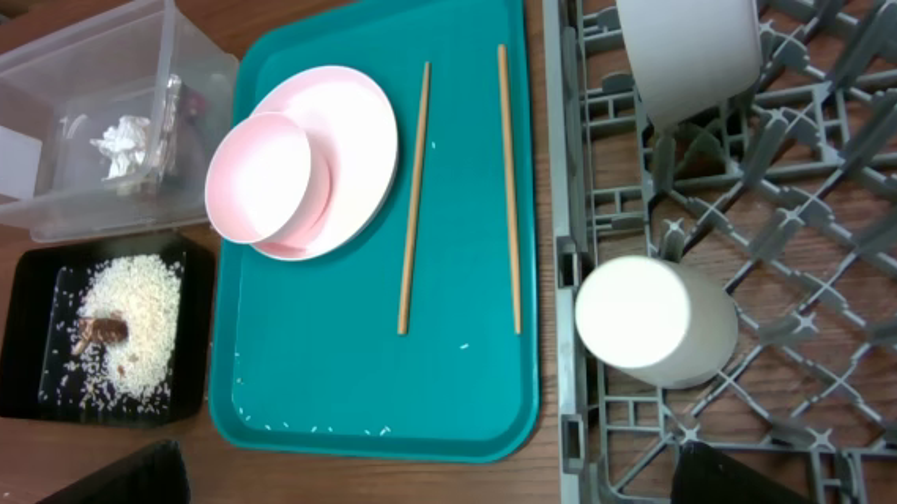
* **the pale pink plate at x=328, y=96 lateral side relative to the gripper:** left
* **the dish rack at x=776, y=196/the white cup at x=655, y=312 closer to jaws:** the white cup
* **approach-axis distance from fingertips to the pale pink plate at x=328, y=96:** 0.43 m
